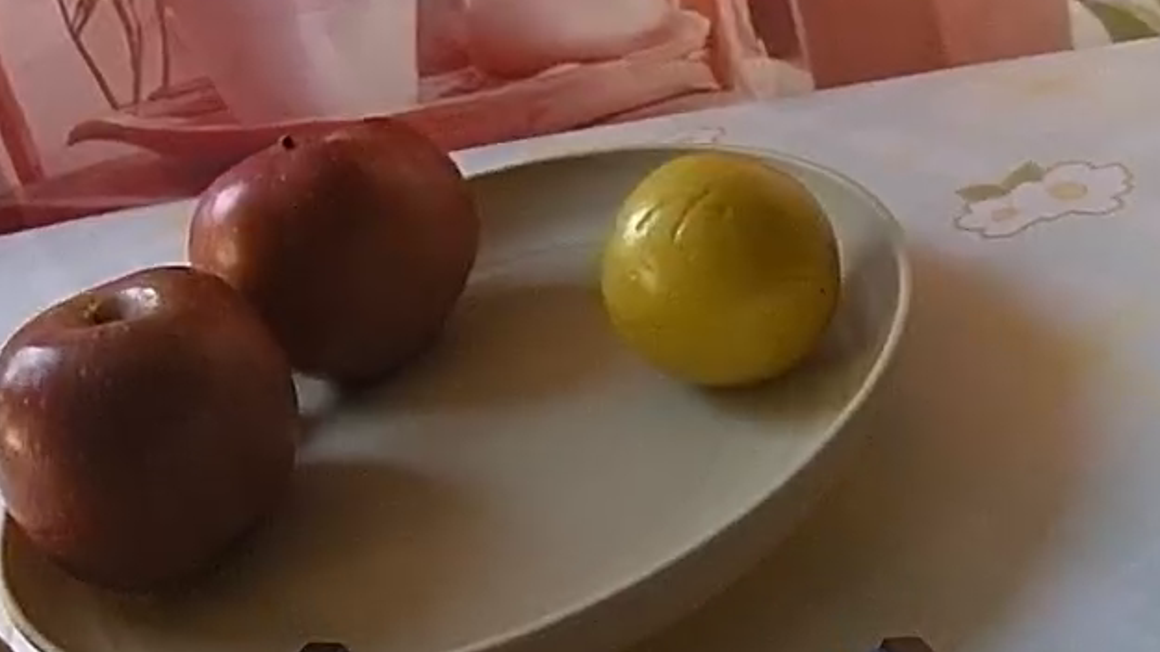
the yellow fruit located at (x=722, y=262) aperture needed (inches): 1.8
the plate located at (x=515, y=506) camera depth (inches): 10.8
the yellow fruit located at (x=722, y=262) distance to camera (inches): 10.5
